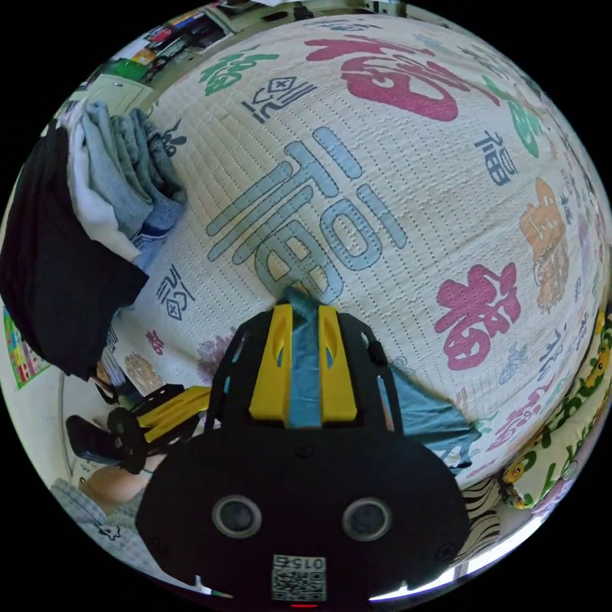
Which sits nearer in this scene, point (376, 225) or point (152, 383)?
point (376, 225)

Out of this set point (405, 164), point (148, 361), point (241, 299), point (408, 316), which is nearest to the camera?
point (405, 164)

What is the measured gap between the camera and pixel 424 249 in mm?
100

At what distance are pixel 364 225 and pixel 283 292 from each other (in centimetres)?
7.6

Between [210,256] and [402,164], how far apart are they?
0.166 meters

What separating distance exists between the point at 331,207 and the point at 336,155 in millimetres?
37

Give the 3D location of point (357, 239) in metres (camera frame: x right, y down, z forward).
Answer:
(0.034, -0.045, 0.109)

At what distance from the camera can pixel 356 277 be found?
0.121 metres

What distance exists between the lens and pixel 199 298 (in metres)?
0.161

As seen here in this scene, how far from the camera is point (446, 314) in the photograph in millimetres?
115

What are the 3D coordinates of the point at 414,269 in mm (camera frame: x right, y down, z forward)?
(74, -27, 108)

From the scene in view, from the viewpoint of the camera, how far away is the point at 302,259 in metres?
0.123

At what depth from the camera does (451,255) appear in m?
0.096

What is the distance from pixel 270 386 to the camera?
0.067 metres

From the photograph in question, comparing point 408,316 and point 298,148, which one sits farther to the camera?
point 408,316

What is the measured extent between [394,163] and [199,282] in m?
0.187

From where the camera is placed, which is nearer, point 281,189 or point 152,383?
point 281,189

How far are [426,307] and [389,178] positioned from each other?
0.094m

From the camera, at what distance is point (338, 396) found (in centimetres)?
6.4

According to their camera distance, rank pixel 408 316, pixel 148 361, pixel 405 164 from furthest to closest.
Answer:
pixel 148 361
pixel 408 316
pixel 405 164

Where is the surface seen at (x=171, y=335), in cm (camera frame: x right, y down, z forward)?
(-16.8, 3.3, 18.8)

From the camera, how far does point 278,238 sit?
122mm

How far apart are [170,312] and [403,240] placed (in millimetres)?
239
